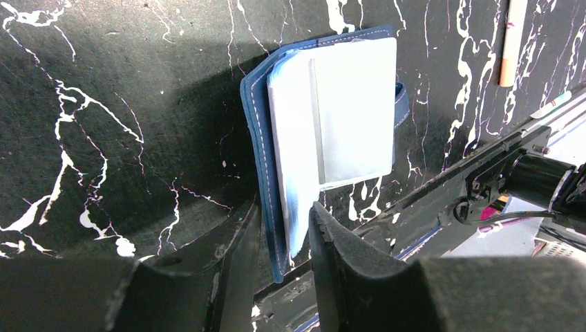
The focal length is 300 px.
If the single white card at (356, 111) and the thin pale pencil-like stick at (512, 41) traded places, would the single white card at (356, 111) then be on the right or left of the thin pale pencil-like stick at (512, 41) in the photo?
=> Right
For an observer way out past the single white card at (356, 111) and the thin pale pencil-like stick at (512, 41), facing the camera, which would be the foreground object, the thin pale pencil-like stick at (512, 41) or the single white card at (356, 111)?
=> The thin pale pencil-like stick
Were the wrist camera rolled upside down about its lens axis, would the single white card at (356, 111) show up to the left or right of the thin pale pencil-like stick at (512, 41)?
=> Right
Would the single white card at (356, 111) need a longer hook than the thin pale pencil-like stick at (512, 41) to pull it in to the camera?
=> No
